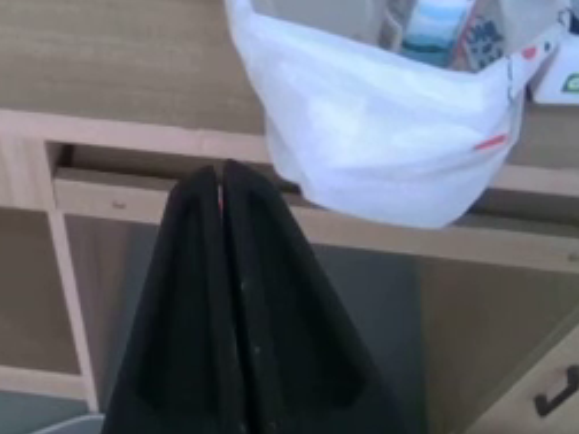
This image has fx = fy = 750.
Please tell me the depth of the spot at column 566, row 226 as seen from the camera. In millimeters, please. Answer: 670 millimeters
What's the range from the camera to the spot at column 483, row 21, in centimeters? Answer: 57.0 centimeters
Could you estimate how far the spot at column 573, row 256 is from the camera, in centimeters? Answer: 67.8 centimeters
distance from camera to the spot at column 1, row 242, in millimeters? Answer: 1081 millimeters
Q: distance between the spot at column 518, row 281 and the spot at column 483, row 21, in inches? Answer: 17.3 inches
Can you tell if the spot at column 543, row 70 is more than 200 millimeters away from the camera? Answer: Yes
